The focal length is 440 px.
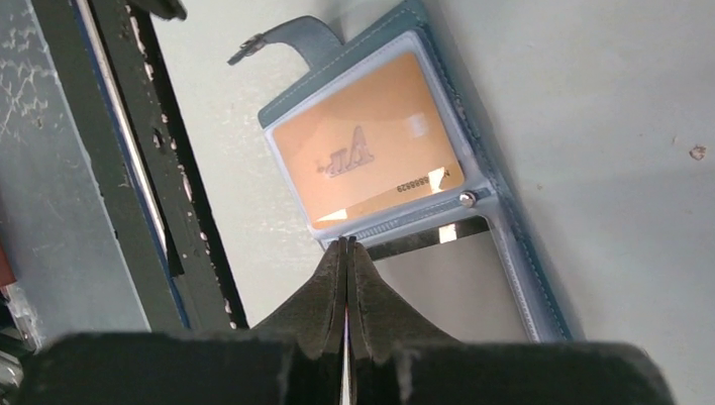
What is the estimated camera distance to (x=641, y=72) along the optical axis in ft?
0.435

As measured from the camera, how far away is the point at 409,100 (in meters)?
0.167

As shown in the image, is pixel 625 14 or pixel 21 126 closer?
pixel 625 14

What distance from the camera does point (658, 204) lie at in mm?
141

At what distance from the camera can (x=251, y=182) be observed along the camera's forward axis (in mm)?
250

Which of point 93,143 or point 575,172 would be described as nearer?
point 575,172

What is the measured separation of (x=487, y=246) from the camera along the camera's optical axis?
0.166 meters

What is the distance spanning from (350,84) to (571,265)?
110 millimetres

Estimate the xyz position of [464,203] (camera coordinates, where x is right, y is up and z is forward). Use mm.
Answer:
(41, 0, 169)

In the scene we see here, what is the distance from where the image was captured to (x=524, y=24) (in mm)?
146

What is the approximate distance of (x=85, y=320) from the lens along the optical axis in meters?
0.467

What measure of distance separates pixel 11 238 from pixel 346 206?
1.758 feet

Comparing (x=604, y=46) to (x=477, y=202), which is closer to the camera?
(x=604, y=46)

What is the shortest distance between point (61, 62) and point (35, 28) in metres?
0.039

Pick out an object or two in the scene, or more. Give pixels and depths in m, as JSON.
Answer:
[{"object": "table", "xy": [627, 110], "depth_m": 0.138}, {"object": "card holder", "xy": [454, 110], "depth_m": 0.161}, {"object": "tan-orange card", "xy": [374, 148], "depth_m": 0.183}]

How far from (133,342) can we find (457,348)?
0.025m

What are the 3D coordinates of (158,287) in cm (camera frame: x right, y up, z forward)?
(-15.8, -6.7, 34.2)

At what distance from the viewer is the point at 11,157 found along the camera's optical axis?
1.454ft
